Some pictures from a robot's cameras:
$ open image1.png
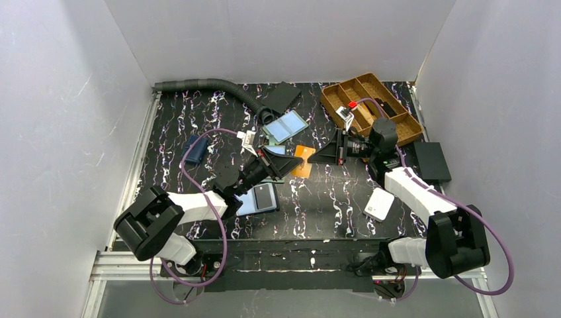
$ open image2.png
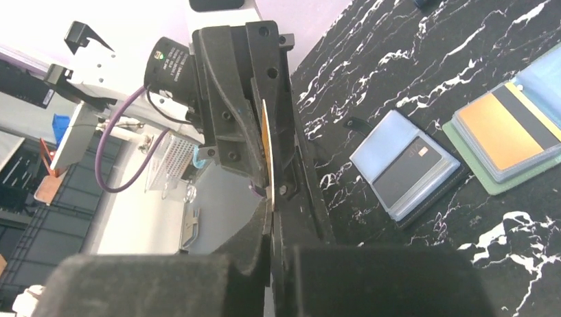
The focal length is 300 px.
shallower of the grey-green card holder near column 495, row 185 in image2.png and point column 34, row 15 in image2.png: grey-green card holder near column 495, row 185 in image2.png
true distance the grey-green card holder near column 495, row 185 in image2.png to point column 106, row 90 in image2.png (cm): 45.6
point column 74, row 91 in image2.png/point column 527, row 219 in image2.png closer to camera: point column 527, row 219 in image2.png
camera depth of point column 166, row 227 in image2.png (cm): 205.8
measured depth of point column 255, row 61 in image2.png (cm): 20.2
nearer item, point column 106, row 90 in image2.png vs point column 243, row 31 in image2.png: point column 243, row 31 in image2.png
